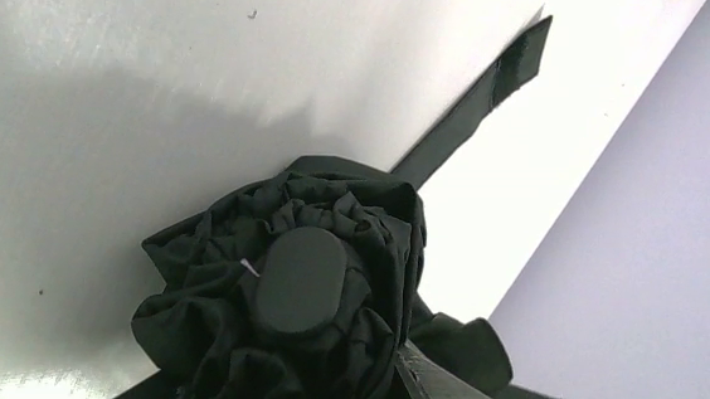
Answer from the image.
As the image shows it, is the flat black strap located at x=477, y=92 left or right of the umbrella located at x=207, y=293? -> right
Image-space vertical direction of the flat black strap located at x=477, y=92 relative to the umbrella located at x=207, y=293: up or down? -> up
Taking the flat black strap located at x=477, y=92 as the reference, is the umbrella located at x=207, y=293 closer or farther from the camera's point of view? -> closer
